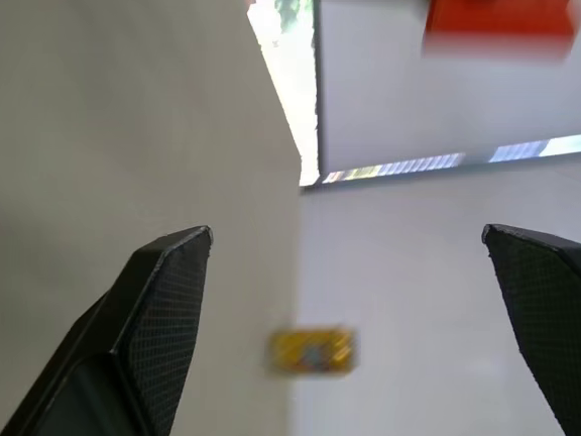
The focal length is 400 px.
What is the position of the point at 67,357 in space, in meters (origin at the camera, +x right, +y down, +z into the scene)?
(-0.033, 0.020, 0.057)

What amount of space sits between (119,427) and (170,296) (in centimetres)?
2.3

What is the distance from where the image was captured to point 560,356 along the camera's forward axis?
71mm

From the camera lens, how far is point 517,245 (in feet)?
0.291

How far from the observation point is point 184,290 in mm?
83

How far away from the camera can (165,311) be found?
7.2cm

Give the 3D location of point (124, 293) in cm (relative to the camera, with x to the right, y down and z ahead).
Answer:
(-2.8, 1.3, 6.7)

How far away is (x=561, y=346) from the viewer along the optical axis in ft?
0.234

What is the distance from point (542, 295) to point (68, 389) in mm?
84

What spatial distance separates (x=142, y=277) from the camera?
7.0 centimetres

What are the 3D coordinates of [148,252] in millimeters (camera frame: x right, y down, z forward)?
(-28, 7, 78)

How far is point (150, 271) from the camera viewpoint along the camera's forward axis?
71mm

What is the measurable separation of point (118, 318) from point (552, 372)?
0.078 metres

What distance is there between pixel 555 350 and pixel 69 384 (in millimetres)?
82

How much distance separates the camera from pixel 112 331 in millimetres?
60

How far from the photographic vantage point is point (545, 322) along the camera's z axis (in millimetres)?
76
